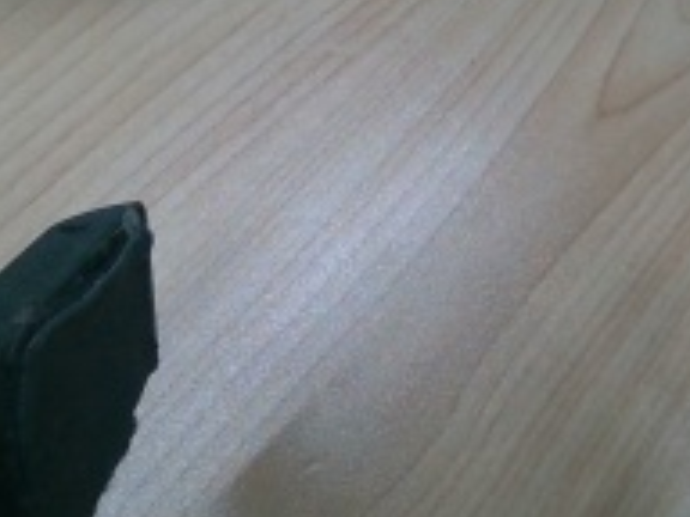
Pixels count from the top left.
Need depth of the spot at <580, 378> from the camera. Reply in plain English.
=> It's roughly 12.4 cm from the lens.
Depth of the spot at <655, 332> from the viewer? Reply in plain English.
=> Approximately 12.6 cm.
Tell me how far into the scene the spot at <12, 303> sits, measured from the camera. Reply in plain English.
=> The spot at <12, 303> sits about 7.5 cm away.
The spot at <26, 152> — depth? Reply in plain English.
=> It's 15.6 cm away.
